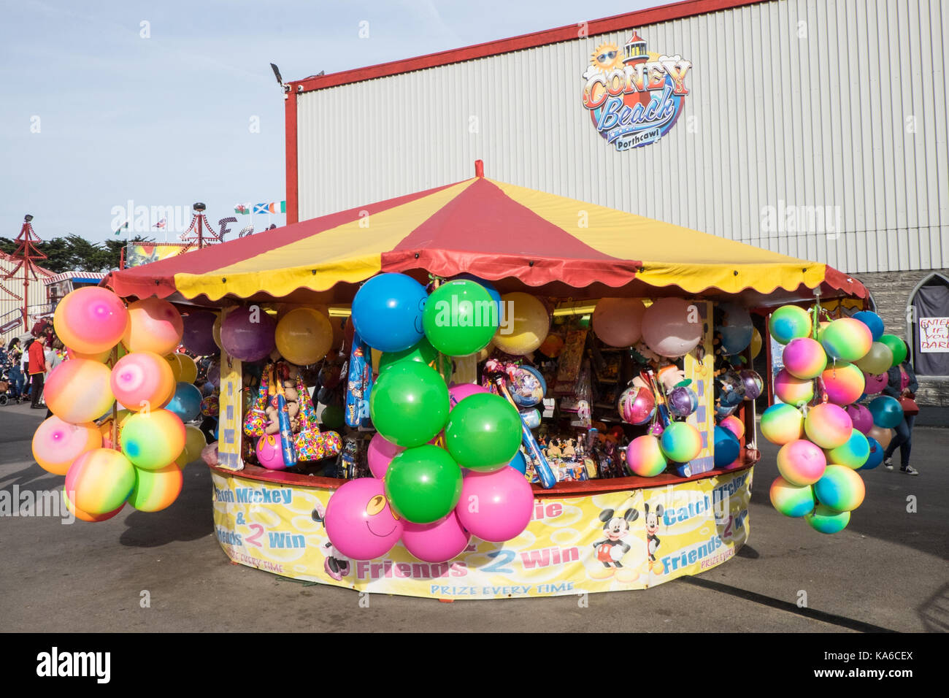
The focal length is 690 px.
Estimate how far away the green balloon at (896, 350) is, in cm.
640.8
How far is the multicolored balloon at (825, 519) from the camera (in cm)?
508.2
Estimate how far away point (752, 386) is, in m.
6.574
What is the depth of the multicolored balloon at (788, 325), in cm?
530.1
